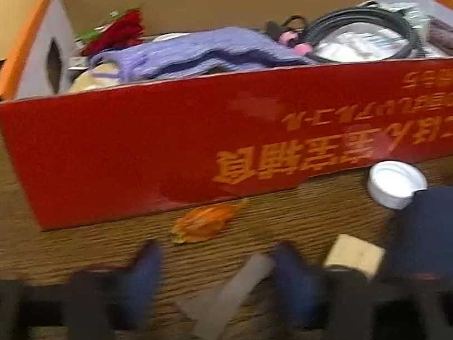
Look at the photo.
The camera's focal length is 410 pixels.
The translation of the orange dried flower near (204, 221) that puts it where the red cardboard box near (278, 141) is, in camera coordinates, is 34 millimetres to the right, 35 millimetres up and 5 millimetres forward.
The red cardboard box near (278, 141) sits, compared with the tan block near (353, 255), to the left in the photo.
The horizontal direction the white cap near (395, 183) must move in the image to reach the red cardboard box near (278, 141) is left.
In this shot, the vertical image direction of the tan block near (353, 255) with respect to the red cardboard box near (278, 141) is down.
